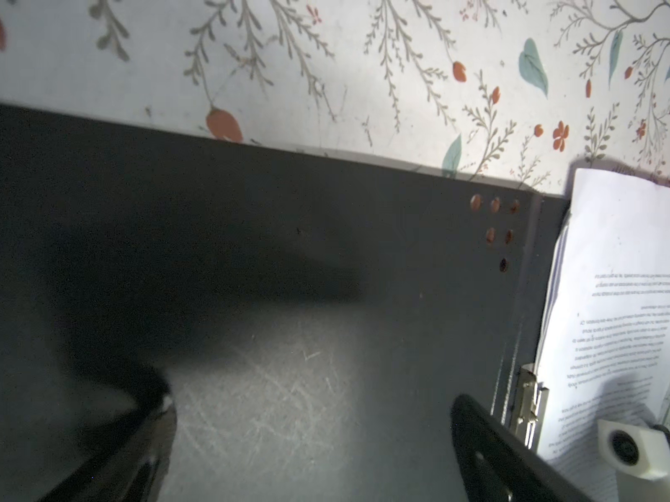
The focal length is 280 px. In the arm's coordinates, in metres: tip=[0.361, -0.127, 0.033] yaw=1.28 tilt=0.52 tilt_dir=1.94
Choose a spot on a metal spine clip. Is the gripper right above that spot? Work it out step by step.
Metal spine clip: at (531, 393)
Where the gripper would land: (290, 382)
Gap right in the image ≈ 0.169 m
Gap up in the image ≈ -0.053 m
Image right, in the arm's axes = (cos(yaw), sin(yaw)) = (cos(1.28), sin(1.28)) = (0.287, 0.958)
Image up, in the arm's axes = (-sin(yaw), cos(yaw)) = (-0.958, 0.287)
Move = gap right * image right + gap up * image up = 0.169 * (0.287, 0.958) + (-0.053) * (-0.958, 0.287) = (0.099, 0.147) m
Target = tip + move = (0.361, -0.127) + (0.099, 0.147) = (0.460, 0.020) m
Length of the move = sqrt(0.099^2 + 0.147^2) = 0.177 m
Lined up (within 0.02 m)? 0.177 >= 0.02, so no
